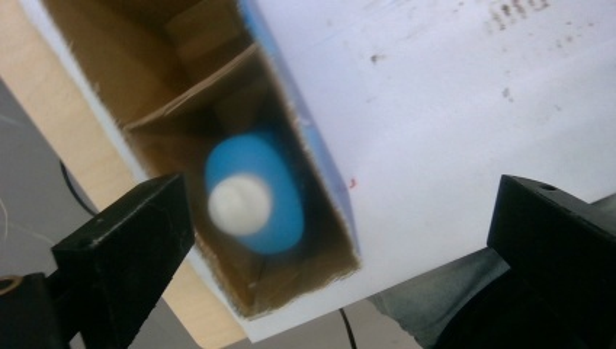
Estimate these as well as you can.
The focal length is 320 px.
[request] The point at (x=301, y=22) or the blue bottle located at (x=254, y=197), farther from camera?
[reply] the point at (x=301, y=22)
[request] So how far away from us is the point at (x=244, y=263) in this picture, in metres?
[reply] 0.248m
[request] Need depth of the point at (x=241, y=287) from the camera. Measure in metres.
[reply] 0.227m
[request] Range to the point at (x=442, y=90), in metres?
[reply] 0.331m
[request] Looking at this photo, what's the depth of the point at (x=465, y=220), in metres?
[reply] 0.367m
[request] Identify whichever of the point at (x=590, y=32) and the point at (x=236, y=217) lies farther from the camera.
[reply] the point at (x=590, y=32)
